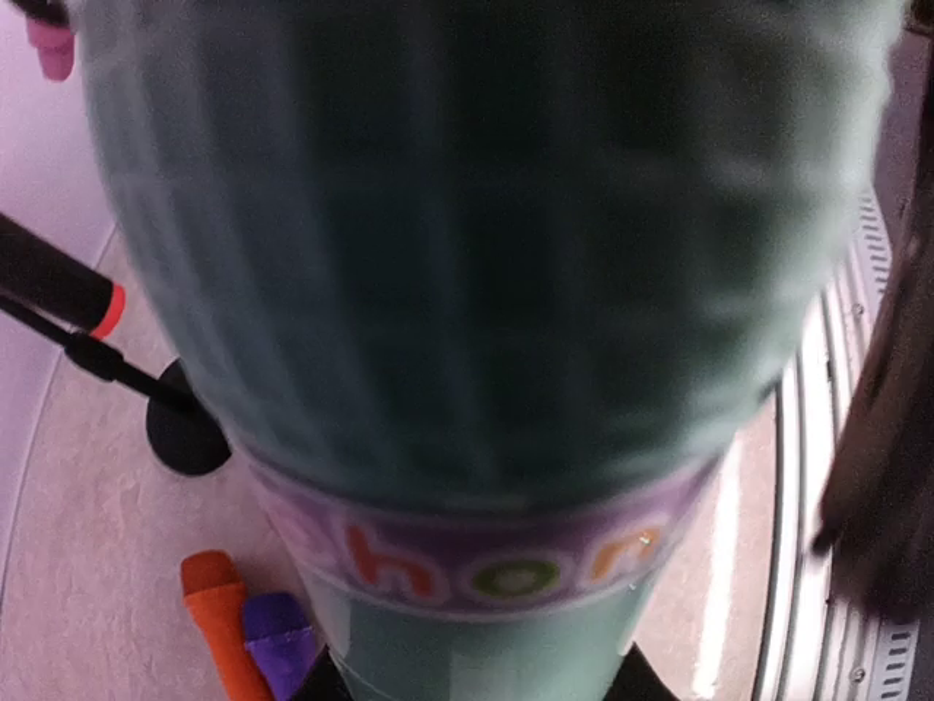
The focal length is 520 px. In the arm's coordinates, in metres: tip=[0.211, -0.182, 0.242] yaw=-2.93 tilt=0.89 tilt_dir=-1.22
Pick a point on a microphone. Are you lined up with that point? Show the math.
Microphone: pixel (40, 276)
Spot straight below the gripper: (542, 580)
Offset right in the image: about -0.215 m
Offset up in the image: about 0.124 m
Image right, in the arm's axes = (cos(yaw), sin(yaw)) = (cos(-2.93), sin(-2.93)) = (-0.978, -0.210)
Image up, in the arm's axes = (-sin(yaw), cos(yaw)) = (0.210, -0.978)
Move = offset right * image right + offset up * image up = -0.215 * (-0.978, -0.210) + 0.124 * (0.210, -0.978) = (0.236, -0.076) m
New position = tip + move = (0.211, -0.182) + (0.236, -0.076) = (0.447, -0.258) m
Length of the move = sqrt(0.236^2 + (-0.076)^2) = 0.248 m
Lined up (within 0.02 m)? 0.248 >= 0.02, so no
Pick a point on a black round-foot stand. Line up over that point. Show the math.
Black round-foot stand: pixel (186, 438)
Spot straight below the gripper: (542, 580)
Offset right in the image: about -0.277 m
Offset up in the image: about 0.104 m
Image right, in the arm's axes = (cos(yaw), sin(yaw)) = (cos(-2.93), sin(-2.93)) = (-0.978, -0.210)
Image up, in the arm's axes = (-sin(yaw), cos(yaw)) = (0.210, -0.978)
Move = offset right * image right + offset up * image up = -0.277 * (-0.978, -0.210) + 0.104 * (0.210, -0.978) = (0.293, -0.044) m
New position = tip + move = (0.211, -0.182) + (0.293, -0.044) = (0.504, -0.226) m
Length of the move = sqrt(0.293^2 + (-0.044)^2) = 0.296 m
Lined up before the move (within 0.02 m)? 0.296 >= 0.02, so no
